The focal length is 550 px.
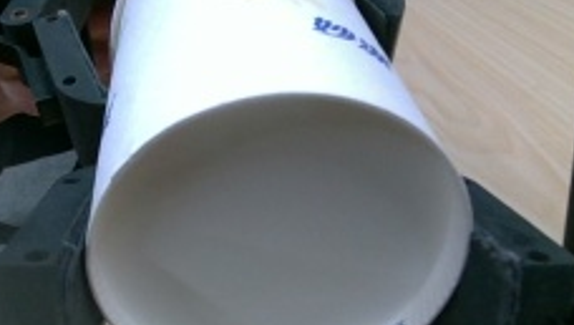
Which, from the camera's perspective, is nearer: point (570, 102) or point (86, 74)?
point (86, 74)

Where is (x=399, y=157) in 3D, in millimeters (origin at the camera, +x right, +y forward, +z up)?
(13, 66, 1)

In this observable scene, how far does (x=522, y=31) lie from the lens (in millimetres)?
416

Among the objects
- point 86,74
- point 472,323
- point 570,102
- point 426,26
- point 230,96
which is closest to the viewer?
point 230,96

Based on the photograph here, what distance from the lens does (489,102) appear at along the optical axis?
1.170 feet

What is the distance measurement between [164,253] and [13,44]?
0.297 feet

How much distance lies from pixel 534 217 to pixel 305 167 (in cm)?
24.4

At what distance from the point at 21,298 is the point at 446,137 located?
307 millimetres

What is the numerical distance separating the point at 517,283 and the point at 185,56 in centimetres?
4.8

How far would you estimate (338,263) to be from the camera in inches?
2.85

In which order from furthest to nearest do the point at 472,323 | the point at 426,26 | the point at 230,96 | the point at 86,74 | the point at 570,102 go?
the point at 426,26 → the point at 570,102 → the point at 86,74 → the point at 472,323 → the point at 230,96

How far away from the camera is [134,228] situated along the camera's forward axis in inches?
2.46

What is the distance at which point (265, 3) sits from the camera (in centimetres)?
7.4

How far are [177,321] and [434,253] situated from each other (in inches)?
1.38

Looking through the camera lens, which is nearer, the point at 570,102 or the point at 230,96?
the point at 230,96

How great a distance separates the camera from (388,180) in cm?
6.7

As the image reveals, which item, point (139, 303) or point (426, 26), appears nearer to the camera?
point (139, 303)

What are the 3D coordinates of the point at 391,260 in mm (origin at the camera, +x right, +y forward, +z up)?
(13, 74, -13)

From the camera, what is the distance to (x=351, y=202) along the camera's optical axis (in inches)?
2.67

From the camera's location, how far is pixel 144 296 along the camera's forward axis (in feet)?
0.221

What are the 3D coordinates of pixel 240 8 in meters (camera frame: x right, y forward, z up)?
(-0.006, 0.073, 0.020)

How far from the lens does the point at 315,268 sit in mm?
72

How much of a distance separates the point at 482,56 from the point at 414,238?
14.05 inches
